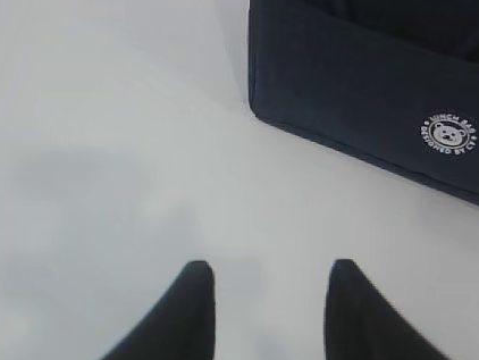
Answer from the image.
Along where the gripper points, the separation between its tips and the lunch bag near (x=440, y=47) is 0.20 m.
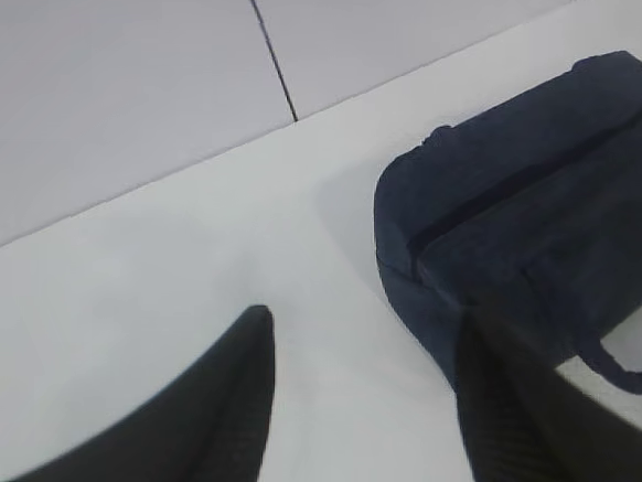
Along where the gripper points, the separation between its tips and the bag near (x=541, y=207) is 0.19 m.
